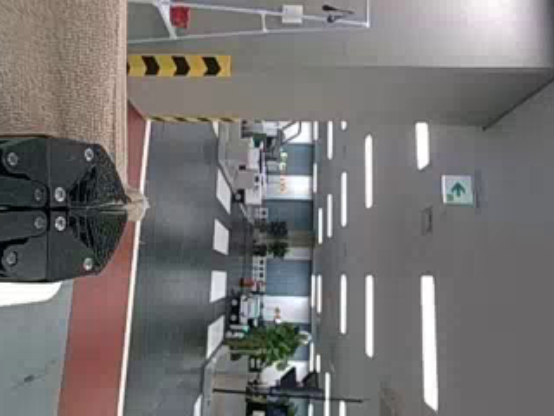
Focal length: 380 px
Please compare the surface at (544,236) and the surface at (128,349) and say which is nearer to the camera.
surface at (544,236)
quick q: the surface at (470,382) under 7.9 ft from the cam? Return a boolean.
false
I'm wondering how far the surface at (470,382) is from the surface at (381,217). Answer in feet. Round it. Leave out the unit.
10
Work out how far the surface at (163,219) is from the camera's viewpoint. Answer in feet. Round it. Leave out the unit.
12
